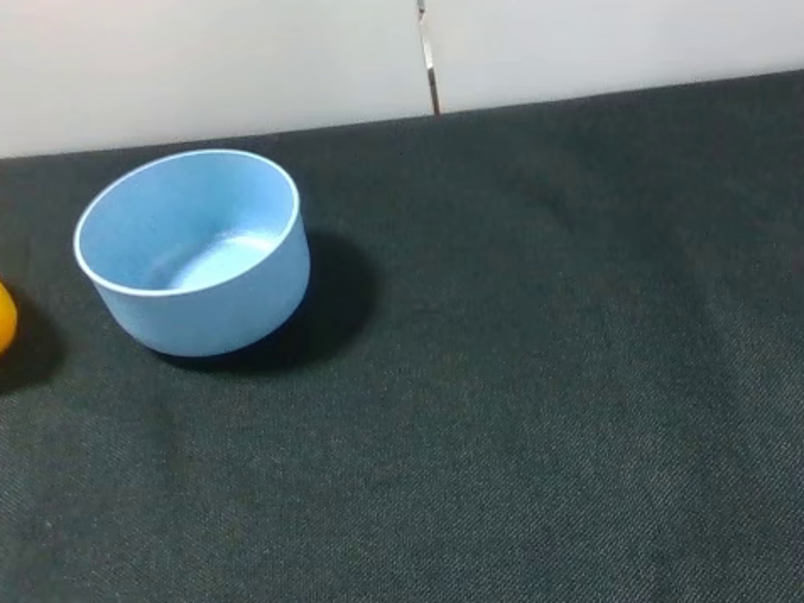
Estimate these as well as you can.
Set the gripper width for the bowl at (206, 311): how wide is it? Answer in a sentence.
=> I'd say 0.099 metres.
